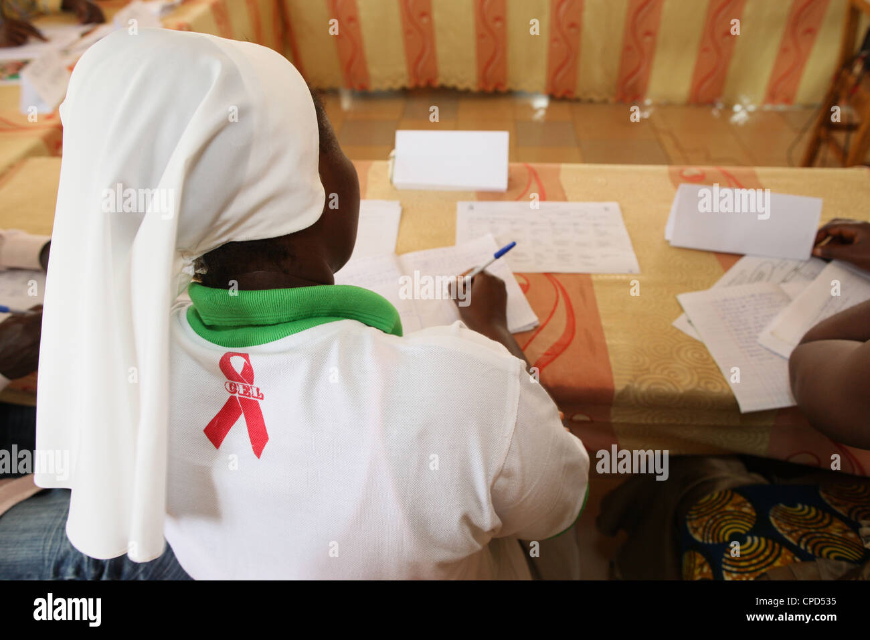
the white hijab @ (x=140, y=260) - width:
258mm.
the white polo shirt @ (x=357, y=445) / the woman in white headscarf @ (x=266, y=347) distance:
143mm.
the open notebook @ (x=431, y=281) distance from lens:
1113mm.
the white polo shirt @ (x=357, y=445) camera distance:
651mm.
